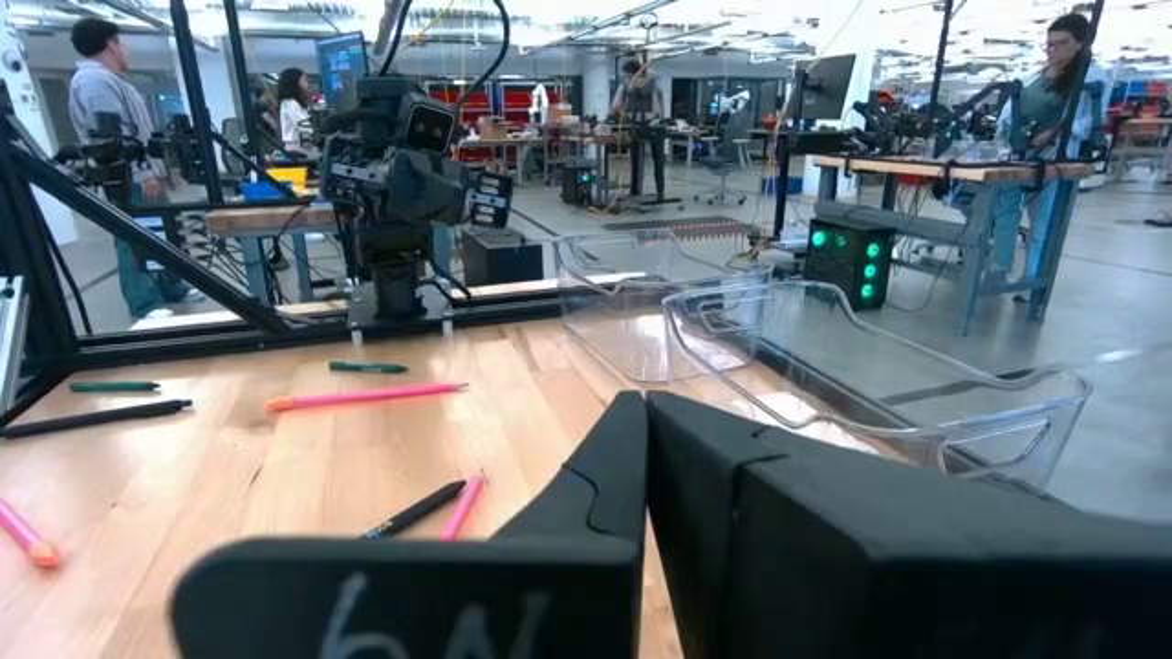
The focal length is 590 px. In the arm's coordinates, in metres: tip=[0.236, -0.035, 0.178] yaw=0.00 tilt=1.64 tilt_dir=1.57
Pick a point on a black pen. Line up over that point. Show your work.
Black pen: at (429, 504)
Going straight down, the gripper lands: below the image
Offset right in the image ≈ -0.127 m
Offset up in the image ≈ 0.254 m
Image right, in the arm's axes = (cos(yaw), sin(yaw)) = (cos(0.00), sin(0.00)) = (1.000, 0.000)
Image up, in the arm's axes = (-sin(yaw), cos(yaw)) = (0.000, 1.000)
Move = offset right × image right + offset up × image up = -0.127 × (1.000, 0.000) + 0.254 × (0.000, 1.000) = (-0.127, 0.254) m
Target = tip + move = (0.236, -0.035) + (-0.127, 0.254) = (0.109, 0.219) m
Length of the move = √((-0.127)² + 0.254²) = 0.284 m
Lined up to begin with (within 0.02 m)? 0.284 ≥ 0.02, so no
